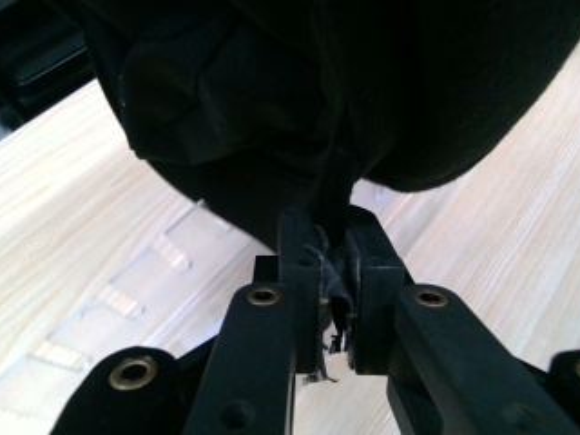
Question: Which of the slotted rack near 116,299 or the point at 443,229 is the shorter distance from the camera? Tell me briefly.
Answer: It looks like the slotted rack near 116,299 is nearer.

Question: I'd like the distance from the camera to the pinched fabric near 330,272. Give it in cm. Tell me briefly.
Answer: That's 10 centimetres.

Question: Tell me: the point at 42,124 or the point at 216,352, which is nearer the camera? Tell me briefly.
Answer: The point at 216,352 is nearer.

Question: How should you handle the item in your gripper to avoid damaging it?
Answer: Keep a steady grip and lift it gently without tugging, since its pinched edge looks frayed.

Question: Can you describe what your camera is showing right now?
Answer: My black gripper is pinching the frayed edge of a dark fabric item above a light wood-grain surface, with a clear plastic piece with slots lying behind it.

